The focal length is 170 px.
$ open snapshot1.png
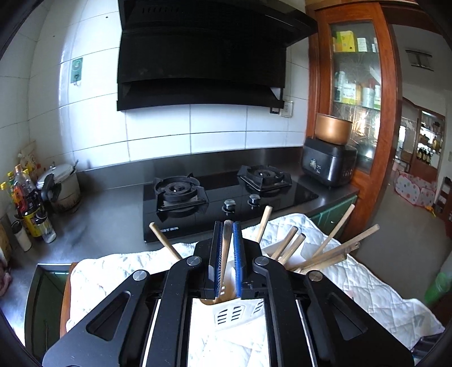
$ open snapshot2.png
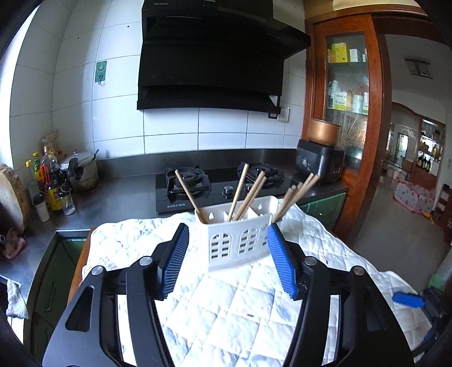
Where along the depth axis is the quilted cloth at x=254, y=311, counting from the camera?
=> 10.5 inches
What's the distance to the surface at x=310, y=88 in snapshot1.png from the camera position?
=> 40.8 inches
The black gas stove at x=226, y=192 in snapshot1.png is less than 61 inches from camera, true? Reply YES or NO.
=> YES
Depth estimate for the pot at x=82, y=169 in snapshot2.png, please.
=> 24.4 inches
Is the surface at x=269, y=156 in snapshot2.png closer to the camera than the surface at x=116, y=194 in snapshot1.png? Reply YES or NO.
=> NO
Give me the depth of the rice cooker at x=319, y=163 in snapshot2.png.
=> 36.1 inches
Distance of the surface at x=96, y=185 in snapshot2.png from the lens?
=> 29.4 inches
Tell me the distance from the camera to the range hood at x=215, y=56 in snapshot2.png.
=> 30.7 inches
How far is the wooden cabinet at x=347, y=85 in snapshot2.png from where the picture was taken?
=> 34.4 inches
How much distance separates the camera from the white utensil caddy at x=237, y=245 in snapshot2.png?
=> 13.7 inches
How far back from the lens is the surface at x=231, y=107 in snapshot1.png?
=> 35.3 inches
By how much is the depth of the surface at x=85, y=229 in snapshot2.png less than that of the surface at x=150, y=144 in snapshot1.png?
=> 13.9 inches
